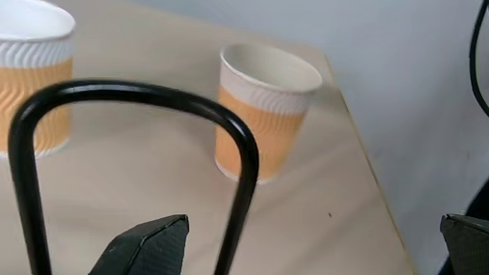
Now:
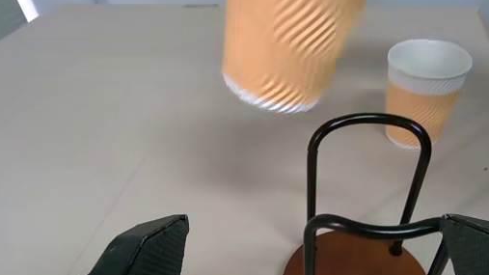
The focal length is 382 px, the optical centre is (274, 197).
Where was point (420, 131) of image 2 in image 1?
[241, 133]
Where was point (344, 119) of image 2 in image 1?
[97, 85]
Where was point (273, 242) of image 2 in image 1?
out of view
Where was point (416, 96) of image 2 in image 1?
[252, 111]
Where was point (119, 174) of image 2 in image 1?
out of view
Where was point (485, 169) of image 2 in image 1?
[329, 214]
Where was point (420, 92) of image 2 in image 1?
[257, 105]
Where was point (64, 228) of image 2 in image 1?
out of view
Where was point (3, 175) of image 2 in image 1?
out of view
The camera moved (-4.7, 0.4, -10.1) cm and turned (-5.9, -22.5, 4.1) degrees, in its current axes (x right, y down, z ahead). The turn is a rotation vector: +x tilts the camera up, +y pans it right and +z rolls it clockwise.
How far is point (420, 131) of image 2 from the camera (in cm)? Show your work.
In image 1: (241, 133)
Lens distortion: small
Corrected for the turn = (241, 133) rotated by (5.9, 22.5, -4.1) degrees = (389, 85)
Shift in y = 85 - 131 = -46 px
Pixels from centre = 85 - 197 = -112 px
Depth = (focal length * move down - pixels from centre * move ahead) / shift = (382 * 0.4 - (-112) * (-10.1)) / (-46) = (152.8 - 1131.2) / (-46) = -978.4 / (-46) = 21.3 cm
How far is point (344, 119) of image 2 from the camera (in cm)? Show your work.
In image 1: (97, 85)
Lens distortion: small
Corrected for the turn = (97, 85) rotated by (5.9, 22.5, -4.1) degrees = (247, 61)
Shift in x = 247 - 344 = -97 px
Pixels from centre = 247 - 274 = -27 px
Depth = (focal length * move right - pixels from centre * move ahead) / shift = (382 * (-4.7) - (-27) * (-10.1)) / (-97) = (-1795.4 - 272.7) / (-97) = -2068.1 / (-97) = 21.3 cm
